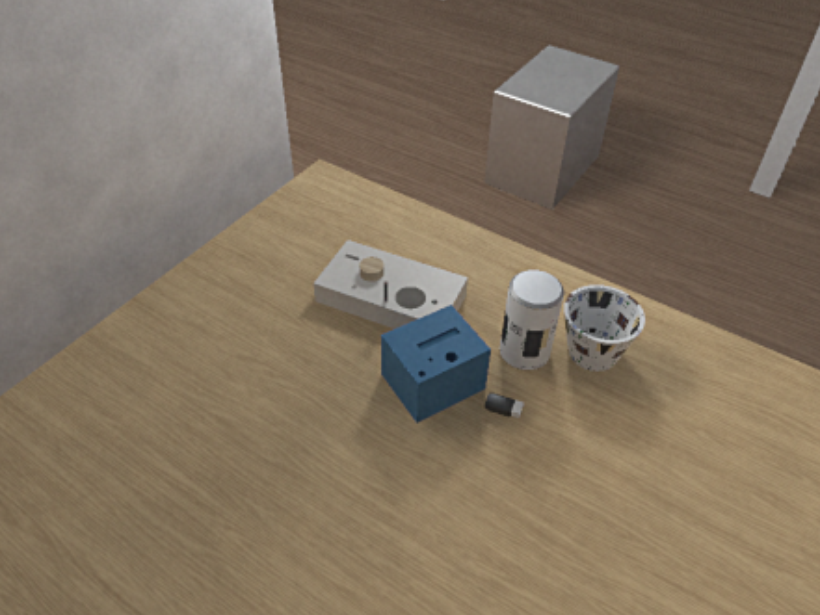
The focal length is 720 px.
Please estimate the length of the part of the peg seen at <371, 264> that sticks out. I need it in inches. 0.6 inches.
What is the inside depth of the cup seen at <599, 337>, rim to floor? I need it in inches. 2.8 inches.
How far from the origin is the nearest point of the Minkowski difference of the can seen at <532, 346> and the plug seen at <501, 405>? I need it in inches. 2.2 inches.
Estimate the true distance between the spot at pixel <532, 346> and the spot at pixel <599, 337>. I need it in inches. 4.9 inches.
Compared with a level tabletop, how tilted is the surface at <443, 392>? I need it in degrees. 90°.
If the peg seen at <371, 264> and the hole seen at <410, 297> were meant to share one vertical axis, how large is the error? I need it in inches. 2.8 inches.
